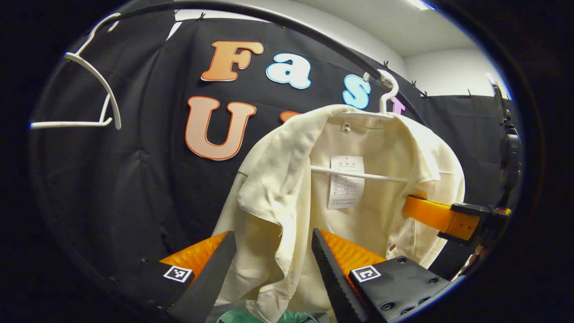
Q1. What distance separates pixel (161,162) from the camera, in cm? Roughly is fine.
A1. ~65cm

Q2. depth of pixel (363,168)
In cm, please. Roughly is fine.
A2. ~22cm

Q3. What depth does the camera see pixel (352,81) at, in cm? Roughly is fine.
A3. ~78cm

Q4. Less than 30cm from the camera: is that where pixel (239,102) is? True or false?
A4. false

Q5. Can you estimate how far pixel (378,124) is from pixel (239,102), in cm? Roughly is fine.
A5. ~62cm

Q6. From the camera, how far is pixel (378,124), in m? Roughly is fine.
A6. ~0.22m

